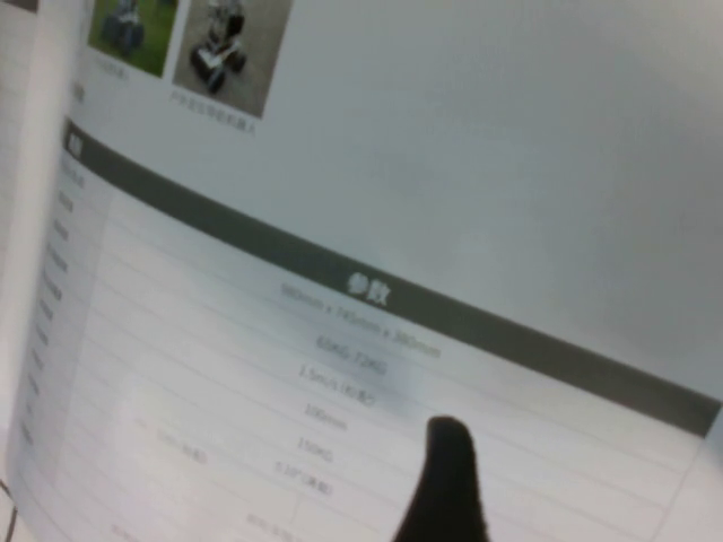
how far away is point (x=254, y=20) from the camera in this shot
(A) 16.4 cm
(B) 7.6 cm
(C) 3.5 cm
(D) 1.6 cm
A
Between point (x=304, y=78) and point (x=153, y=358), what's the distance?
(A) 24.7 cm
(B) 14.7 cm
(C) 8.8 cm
C
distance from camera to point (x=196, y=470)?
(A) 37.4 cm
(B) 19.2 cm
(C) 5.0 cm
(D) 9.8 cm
B
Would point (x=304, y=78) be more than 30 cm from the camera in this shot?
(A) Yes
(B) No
B
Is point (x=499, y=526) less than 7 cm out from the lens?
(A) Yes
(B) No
B
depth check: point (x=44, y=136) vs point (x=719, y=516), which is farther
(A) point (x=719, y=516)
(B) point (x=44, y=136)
B
